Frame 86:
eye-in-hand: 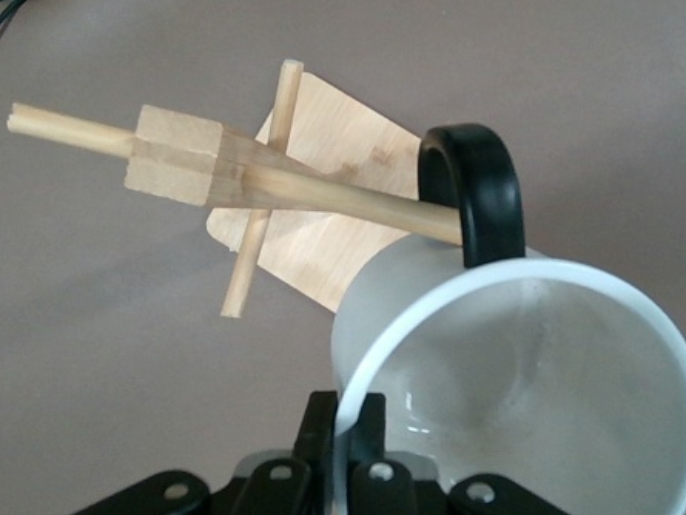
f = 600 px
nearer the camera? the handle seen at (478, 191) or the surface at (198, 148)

The handle seen at (478, 191) is closer to the camera.

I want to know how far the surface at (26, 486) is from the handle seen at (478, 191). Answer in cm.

The distance is about 56.6 cm.

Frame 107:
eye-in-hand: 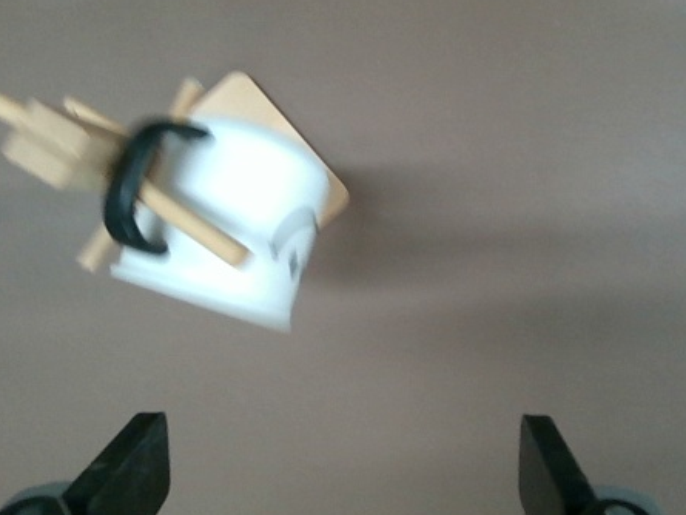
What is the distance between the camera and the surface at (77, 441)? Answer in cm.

The camera is 59.8 cm from the surface at (77, 441).

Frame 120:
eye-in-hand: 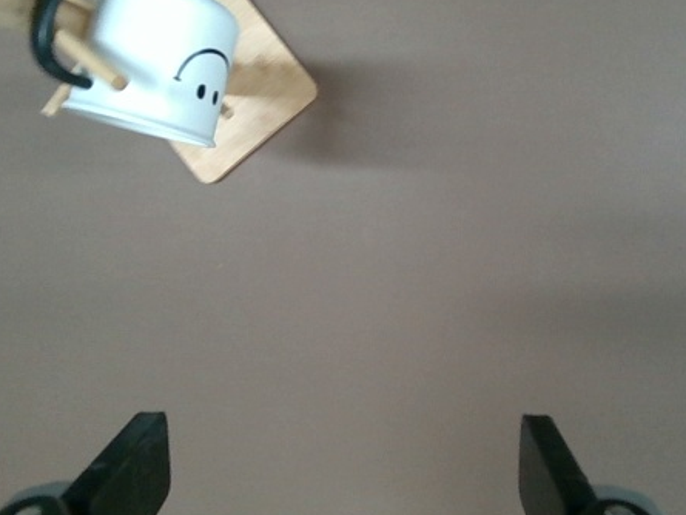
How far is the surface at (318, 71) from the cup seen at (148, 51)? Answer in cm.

It comes to 29.4 cm.

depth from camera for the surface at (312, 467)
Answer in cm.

Approximately 68.5 cm.

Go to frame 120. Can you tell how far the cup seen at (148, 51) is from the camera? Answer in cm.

Looks like 34.9 cm.

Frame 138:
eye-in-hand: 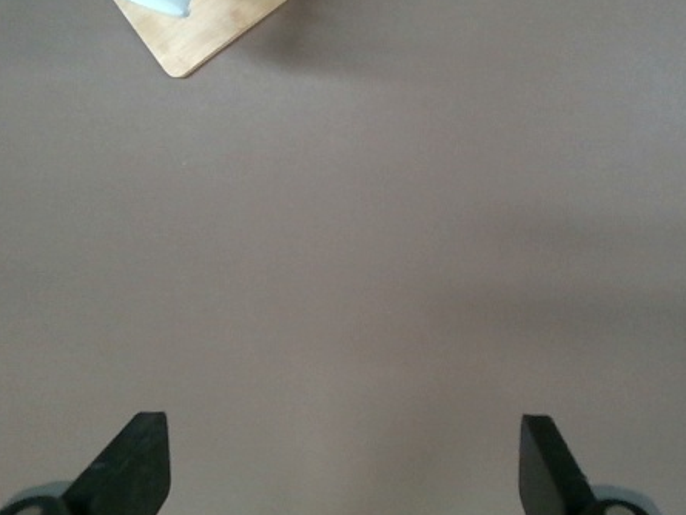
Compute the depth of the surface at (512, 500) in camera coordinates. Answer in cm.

Somewhere near 70.8 cm.

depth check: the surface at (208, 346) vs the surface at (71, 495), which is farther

The surface at (208, 346) lies farther out.

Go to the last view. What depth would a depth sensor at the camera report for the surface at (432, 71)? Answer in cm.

Estimated at 61.7 cm.

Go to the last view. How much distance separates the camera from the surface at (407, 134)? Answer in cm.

Approximately 63.3 cm.

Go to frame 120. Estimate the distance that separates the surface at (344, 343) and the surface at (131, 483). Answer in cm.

Somewhere around 52.7 cm.

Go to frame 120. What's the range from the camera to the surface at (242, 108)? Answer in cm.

Looks like 63.0 cm.

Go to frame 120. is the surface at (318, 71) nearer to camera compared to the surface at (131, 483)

no

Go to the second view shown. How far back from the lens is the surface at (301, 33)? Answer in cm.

Depth: 56.4 cm.

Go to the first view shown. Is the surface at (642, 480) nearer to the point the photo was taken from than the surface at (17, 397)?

yes

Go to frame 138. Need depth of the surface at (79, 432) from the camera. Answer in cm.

73.8 cm.

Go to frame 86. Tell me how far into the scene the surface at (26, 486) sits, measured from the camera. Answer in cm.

56.1 cm from the camera.

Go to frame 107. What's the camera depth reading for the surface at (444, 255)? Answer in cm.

Looks like 57.1 cm.

